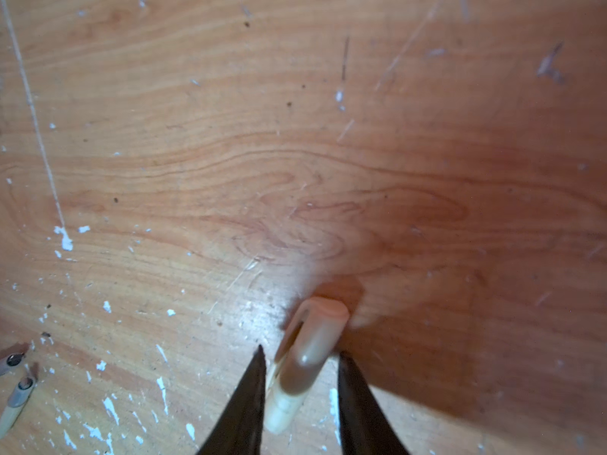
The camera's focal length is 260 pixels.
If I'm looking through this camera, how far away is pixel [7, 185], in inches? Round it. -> Roughly 6 in from the viewpoint.
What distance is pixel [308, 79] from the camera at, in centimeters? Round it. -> 8 cm, roughly.
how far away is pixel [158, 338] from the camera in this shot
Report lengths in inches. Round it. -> Somewhere near 5 in.
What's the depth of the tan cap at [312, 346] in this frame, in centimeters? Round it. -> The tan cap at [312, 346] sits about 9 cm away.
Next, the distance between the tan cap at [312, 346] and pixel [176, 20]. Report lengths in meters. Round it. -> Looks like 0.12 m.
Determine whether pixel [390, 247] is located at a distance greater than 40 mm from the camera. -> Yep.
